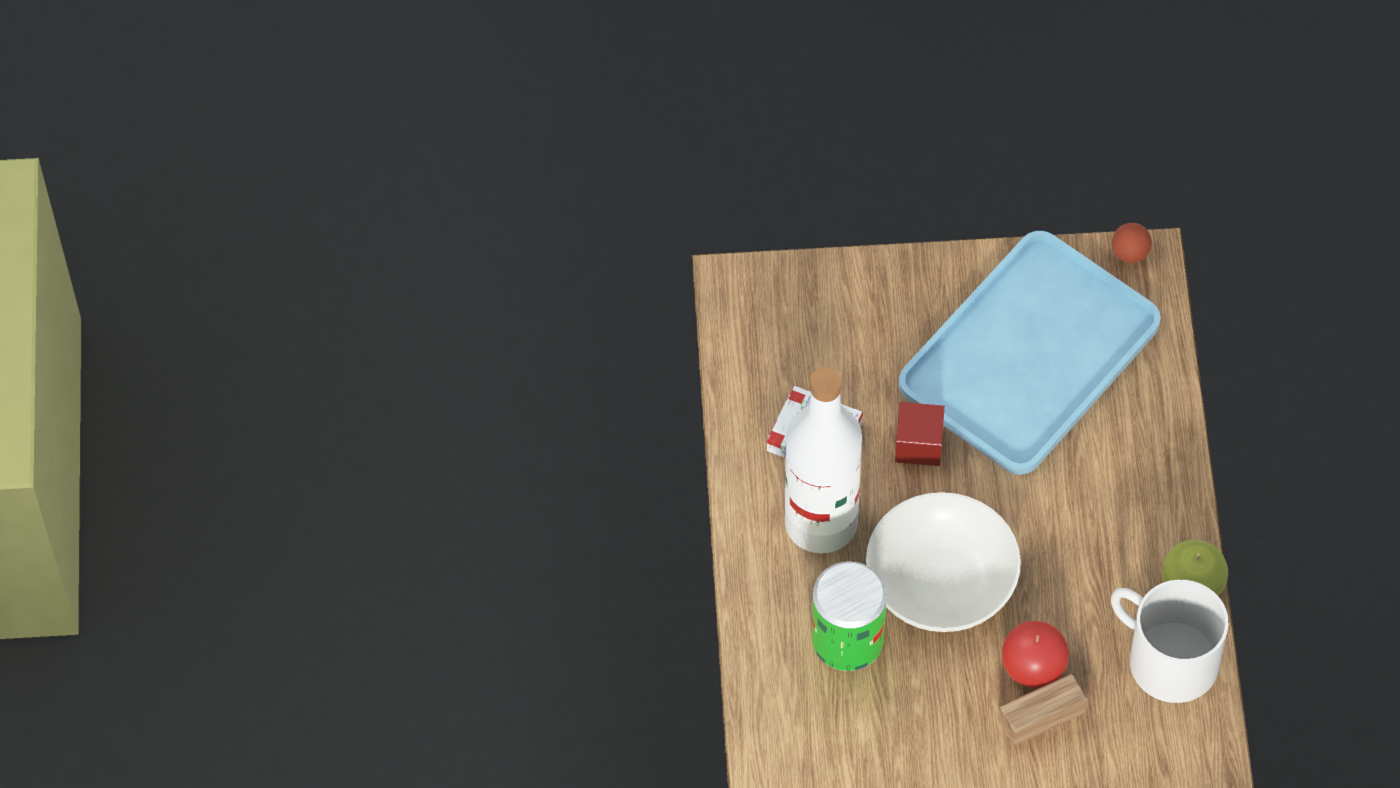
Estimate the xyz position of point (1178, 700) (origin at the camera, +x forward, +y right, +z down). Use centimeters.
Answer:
(449.0, 48.6, 31.1)

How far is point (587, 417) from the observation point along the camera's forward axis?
572.4 centimetres

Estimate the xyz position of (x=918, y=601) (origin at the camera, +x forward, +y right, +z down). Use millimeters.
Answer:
(4548, 225, 213)

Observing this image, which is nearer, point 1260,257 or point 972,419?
point 972,419

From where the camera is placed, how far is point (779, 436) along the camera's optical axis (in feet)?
15.145

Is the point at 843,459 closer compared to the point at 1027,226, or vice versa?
the point at 843,459

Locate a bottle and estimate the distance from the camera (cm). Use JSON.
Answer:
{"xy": [823, 469], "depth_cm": 441.7}

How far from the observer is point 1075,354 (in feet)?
15.379

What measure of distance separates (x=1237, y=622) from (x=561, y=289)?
99.0cm

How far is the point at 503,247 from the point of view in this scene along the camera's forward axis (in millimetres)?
5848

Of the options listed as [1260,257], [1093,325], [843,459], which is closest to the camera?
[843,459]

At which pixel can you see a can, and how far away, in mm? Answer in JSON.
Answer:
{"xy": [848, 616], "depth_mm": 4423}

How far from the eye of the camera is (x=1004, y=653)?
14.690 feet

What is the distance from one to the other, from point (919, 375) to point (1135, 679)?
1.355ft

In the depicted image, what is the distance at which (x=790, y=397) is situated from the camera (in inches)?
182.62

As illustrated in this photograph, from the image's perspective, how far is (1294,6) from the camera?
6.021 metres

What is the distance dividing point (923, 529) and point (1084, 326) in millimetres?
303

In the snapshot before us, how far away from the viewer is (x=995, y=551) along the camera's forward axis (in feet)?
14.967

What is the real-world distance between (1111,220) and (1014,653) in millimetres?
1498
